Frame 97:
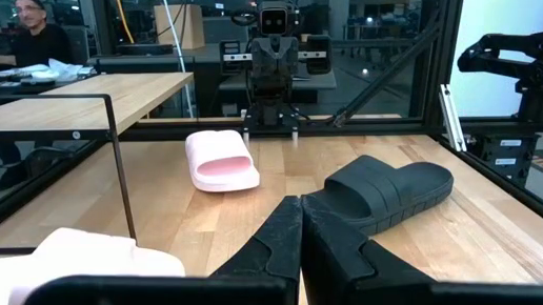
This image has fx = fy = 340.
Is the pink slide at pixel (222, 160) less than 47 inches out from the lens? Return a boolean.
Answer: true
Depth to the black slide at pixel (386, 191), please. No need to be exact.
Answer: 16 inches
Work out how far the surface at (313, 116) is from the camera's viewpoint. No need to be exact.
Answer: 35 inches
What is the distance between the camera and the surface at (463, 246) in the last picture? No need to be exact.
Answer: 15 inches
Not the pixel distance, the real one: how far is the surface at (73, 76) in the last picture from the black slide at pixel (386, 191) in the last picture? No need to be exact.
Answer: 82 inches
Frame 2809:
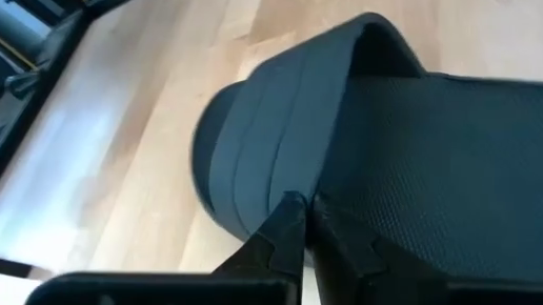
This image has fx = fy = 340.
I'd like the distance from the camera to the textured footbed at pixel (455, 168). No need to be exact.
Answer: 5 inches
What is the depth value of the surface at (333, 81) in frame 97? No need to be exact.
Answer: 41 inches
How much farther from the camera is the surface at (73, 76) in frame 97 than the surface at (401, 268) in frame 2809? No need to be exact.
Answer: 75 inches
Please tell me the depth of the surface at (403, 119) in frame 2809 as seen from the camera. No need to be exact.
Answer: 6 inches
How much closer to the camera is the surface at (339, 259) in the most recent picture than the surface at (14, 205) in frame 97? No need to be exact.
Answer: 16 inches
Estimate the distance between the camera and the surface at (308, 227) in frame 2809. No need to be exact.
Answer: 4 inches
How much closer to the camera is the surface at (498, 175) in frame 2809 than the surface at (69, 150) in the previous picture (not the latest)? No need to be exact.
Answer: 20 inches
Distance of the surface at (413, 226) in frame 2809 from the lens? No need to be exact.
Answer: 5 inches
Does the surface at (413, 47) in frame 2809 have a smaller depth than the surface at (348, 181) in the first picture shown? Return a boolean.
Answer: true
